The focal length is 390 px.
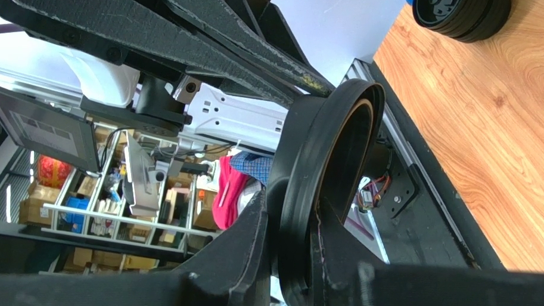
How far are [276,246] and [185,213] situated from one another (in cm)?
459.4

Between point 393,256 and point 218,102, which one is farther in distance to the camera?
point 393,256

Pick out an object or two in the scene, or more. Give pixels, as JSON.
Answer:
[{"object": "lid", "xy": [334, 162]}]

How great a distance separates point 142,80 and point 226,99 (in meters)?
0.11

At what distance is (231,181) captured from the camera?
1065mm

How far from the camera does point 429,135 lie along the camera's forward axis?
1.871 feet

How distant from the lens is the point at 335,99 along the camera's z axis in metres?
0.11

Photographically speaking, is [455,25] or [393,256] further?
[393,256]

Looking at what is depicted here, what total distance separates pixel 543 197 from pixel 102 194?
4.86m

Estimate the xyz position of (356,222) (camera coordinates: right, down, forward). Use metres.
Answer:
(0.153, 0.127, 0.693)

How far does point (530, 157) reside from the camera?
0.41 m

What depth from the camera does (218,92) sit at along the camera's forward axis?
21.02 inches

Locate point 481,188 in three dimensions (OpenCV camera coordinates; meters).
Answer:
(0.258, 0.044, 0.458)

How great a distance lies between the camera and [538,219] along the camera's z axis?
381mm

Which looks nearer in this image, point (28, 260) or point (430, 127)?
point (430, 127)

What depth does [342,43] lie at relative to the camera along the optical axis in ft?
2.83

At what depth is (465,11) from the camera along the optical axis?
1.512ft

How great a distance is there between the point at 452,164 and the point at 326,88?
0.44m
